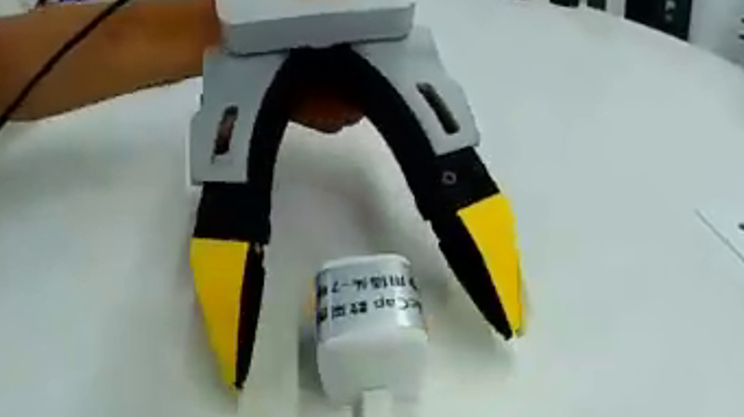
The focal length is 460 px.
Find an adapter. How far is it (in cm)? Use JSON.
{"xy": [369, 306], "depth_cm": 14.0}
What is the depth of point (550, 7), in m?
1.073
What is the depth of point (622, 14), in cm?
234.2
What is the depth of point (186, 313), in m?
0.193
